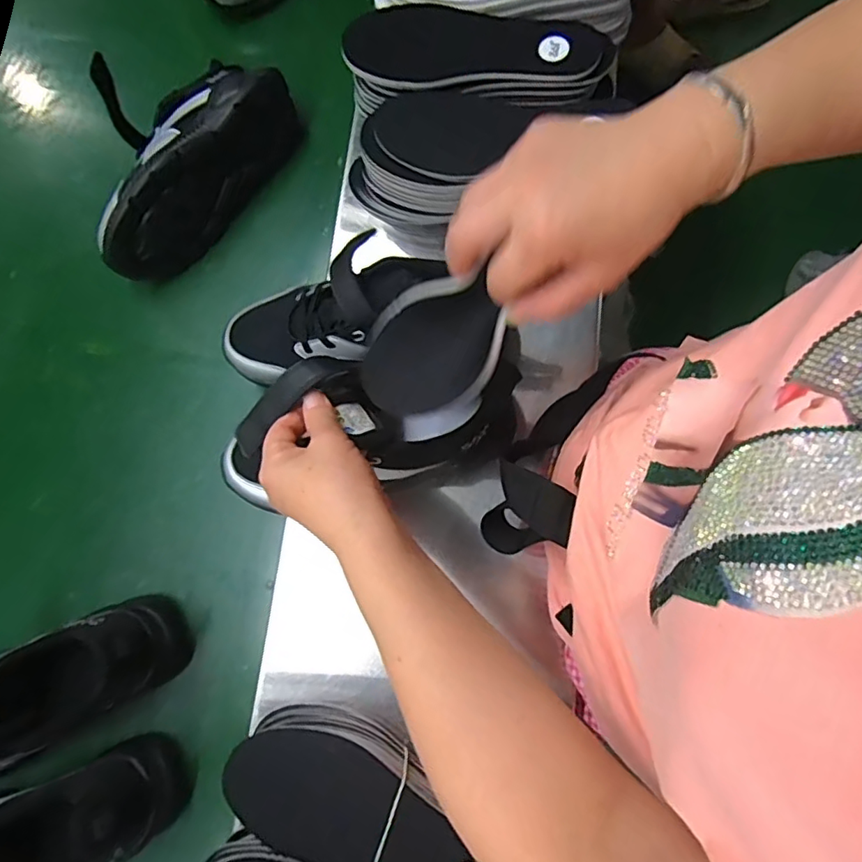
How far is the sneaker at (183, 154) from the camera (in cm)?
50.2
